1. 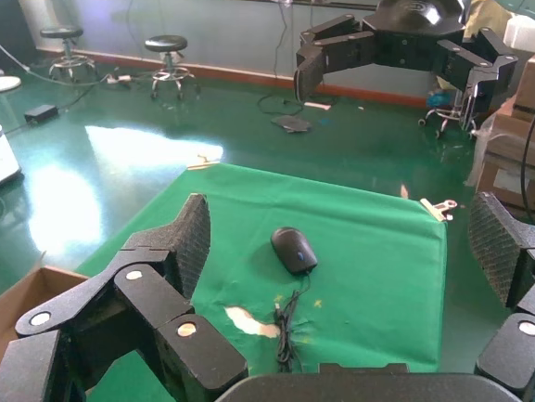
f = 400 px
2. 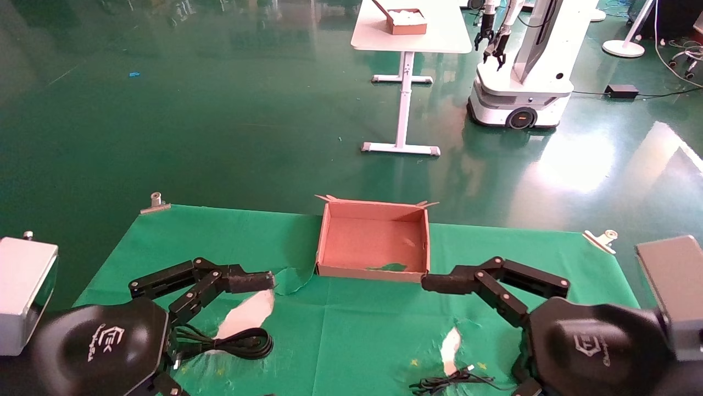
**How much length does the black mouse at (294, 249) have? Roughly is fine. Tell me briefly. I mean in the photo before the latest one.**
Estimated 0.09 m.

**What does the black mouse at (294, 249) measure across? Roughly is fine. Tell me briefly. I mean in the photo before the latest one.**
I'd say 0.06 m.

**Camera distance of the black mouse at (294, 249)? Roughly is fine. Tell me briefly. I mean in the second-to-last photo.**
The camera is 0.68 m from the black mouse at (294, 249).

